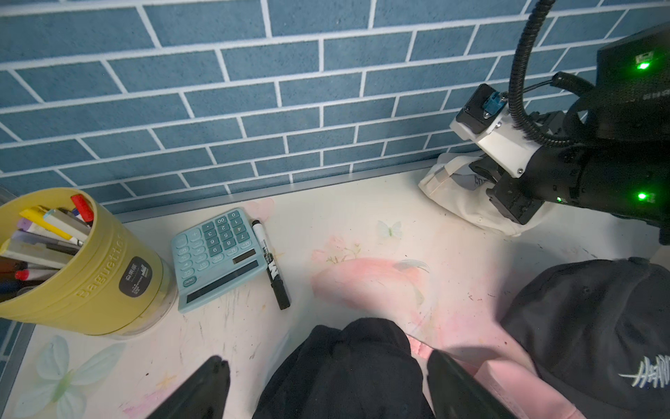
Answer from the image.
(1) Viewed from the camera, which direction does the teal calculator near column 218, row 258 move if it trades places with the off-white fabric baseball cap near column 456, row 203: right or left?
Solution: right
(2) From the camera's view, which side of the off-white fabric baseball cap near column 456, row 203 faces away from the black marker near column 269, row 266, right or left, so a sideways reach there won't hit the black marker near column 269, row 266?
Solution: right
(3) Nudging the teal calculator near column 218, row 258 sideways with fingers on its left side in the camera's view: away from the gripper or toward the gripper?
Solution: toward the gripper
